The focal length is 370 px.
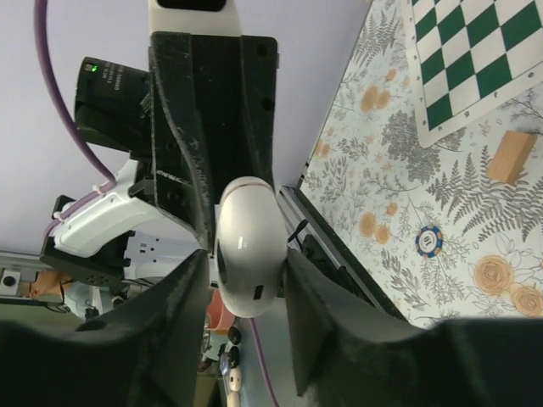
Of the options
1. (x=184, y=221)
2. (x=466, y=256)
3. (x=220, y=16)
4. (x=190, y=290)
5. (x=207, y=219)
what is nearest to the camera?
(x=190, y=290)

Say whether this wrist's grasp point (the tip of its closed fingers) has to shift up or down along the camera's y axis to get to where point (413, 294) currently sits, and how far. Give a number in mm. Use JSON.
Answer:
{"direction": "down", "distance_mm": 94}

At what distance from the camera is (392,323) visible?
0.244ft

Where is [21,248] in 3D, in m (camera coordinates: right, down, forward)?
(-0.577, 0.103, 0.805)

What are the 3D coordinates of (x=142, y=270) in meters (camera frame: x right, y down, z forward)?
(-0.190, 0.100, 0.530)

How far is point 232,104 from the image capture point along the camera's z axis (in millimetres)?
222

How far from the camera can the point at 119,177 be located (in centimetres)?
39.2

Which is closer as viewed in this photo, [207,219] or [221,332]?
[207,219]

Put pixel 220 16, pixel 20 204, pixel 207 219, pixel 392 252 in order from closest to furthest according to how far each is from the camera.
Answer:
pixel 207 219, pixel 220 16, pixel 392 252, pixel 20 204

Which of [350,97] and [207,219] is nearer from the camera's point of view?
[207,219]

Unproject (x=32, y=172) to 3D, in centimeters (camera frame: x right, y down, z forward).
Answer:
(-50.2, -6.5, 73.7)

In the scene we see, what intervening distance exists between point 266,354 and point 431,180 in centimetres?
54.3

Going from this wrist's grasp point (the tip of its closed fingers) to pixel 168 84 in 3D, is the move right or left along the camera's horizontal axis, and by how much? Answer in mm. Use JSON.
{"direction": "left", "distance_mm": 44}

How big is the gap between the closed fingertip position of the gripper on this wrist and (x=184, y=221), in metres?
0.055

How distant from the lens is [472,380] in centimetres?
3.2

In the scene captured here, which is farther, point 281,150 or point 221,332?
point 221,332

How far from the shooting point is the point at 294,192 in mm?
884

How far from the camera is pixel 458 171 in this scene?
17.41 inches

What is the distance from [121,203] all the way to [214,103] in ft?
0.689

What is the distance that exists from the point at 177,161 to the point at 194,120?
35 mm

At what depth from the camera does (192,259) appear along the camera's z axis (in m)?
0.122

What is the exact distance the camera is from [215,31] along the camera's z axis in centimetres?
21.4

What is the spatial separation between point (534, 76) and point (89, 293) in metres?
0.845

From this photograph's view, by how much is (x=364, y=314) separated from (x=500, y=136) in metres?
0.403

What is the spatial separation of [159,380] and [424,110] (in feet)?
1.722

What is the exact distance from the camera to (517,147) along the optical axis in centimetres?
37.1

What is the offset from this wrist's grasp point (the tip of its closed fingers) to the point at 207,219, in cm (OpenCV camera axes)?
(-1.7, -1.3, 0.9)
